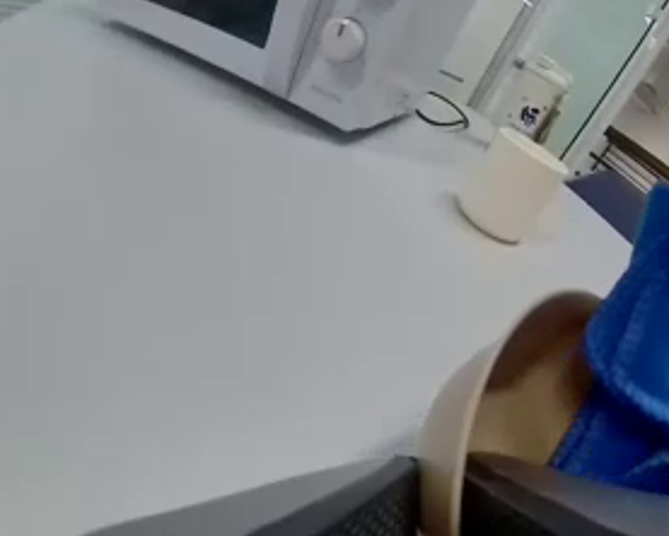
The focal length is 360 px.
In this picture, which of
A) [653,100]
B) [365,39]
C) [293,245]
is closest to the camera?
[293,245]

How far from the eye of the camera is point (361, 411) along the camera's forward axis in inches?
6.16

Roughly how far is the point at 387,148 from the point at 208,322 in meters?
0.321

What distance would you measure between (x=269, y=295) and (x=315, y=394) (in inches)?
2.33

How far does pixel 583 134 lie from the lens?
1790 mm

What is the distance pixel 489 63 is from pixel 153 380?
67.59 inches

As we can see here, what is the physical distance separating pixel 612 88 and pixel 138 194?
8.013 feet

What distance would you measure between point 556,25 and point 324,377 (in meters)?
1.993

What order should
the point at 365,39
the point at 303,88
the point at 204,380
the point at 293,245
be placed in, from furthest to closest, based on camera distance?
1. the point at 303,88
2. the point at 365,39
3. the point at 293,245
4. the point at 204,380

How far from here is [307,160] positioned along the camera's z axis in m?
0.322

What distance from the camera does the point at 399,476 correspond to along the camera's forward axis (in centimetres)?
8.8

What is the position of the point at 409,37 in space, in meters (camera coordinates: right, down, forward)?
(0.066, -0.230, 0.322)

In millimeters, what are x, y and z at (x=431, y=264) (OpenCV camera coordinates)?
(71, -3, 263)

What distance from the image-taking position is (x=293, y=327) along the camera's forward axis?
182 mm

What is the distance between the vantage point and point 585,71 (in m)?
1.567

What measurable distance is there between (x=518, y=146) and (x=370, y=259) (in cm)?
17.6

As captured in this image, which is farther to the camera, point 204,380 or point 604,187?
point 604,187

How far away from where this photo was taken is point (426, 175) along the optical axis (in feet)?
1.295

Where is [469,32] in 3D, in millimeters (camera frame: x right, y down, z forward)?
(510, -968, 1262)

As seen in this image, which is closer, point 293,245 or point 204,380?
point 204,380

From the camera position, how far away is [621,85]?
1.587 metres

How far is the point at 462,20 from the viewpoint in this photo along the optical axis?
449 mm

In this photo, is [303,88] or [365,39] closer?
[365,39]
